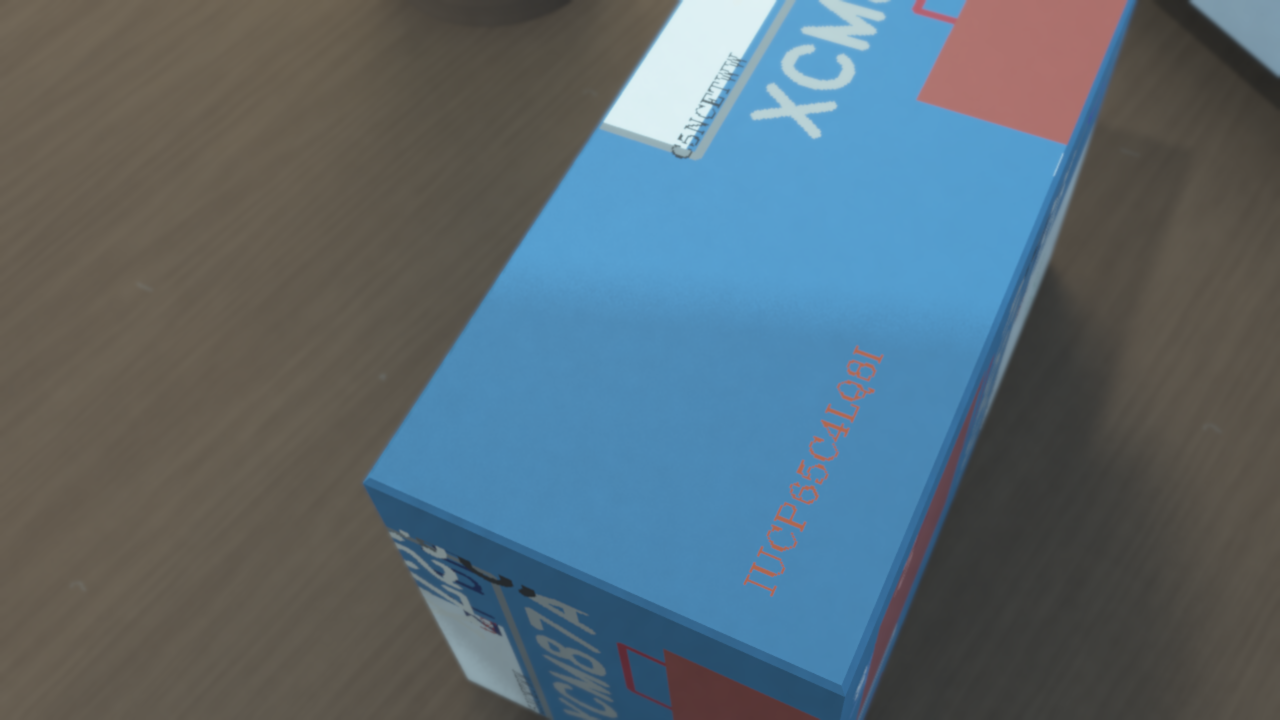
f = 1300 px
Which is closer to where the photo was taken from, the point at (948, 419) or the point at (559, 662)?
Answer:
the point at (948, 419)
What's the spatial distance between the point at (559, 662) and the point at (1218, 614)?
Answer:
11.8 centimetres
Distance from camera: which is greater, the point at (1218, 614) or the point at (770, 325)?
Answer:
the point at (1218, 614)
At what distance from the camera does the point at (552, 627) appear?
Answer:
17.6 centimetres
